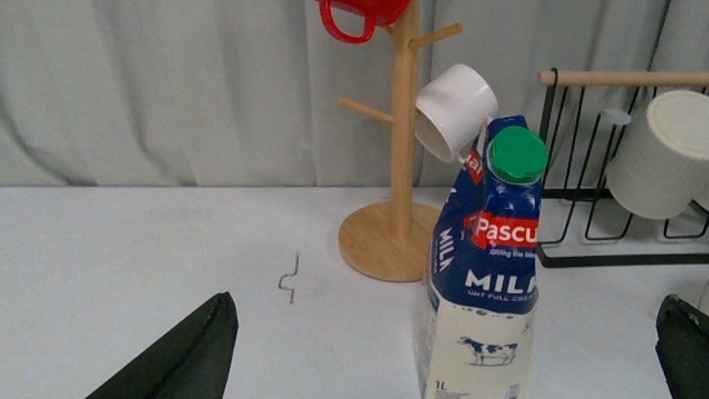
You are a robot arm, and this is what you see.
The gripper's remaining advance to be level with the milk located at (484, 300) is 148 mm.
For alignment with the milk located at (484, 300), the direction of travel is right.
